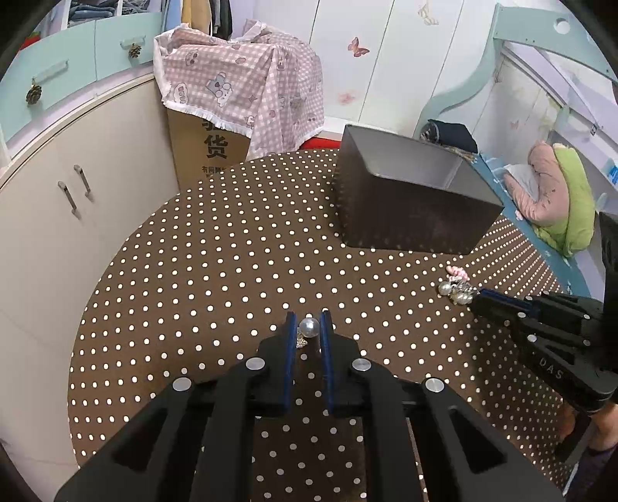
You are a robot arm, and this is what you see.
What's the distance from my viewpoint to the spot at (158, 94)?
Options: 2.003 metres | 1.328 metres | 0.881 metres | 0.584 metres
0.584 metres
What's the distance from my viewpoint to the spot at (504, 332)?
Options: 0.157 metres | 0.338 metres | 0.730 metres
0.157 metres
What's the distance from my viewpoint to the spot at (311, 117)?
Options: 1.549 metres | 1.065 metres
1.065 metres
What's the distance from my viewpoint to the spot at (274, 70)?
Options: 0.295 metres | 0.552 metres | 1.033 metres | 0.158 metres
0.552 metres
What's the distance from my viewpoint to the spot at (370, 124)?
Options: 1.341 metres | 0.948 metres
1.341 metres
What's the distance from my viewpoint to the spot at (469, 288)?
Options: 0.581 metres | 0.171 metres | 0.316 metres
0.171 metres
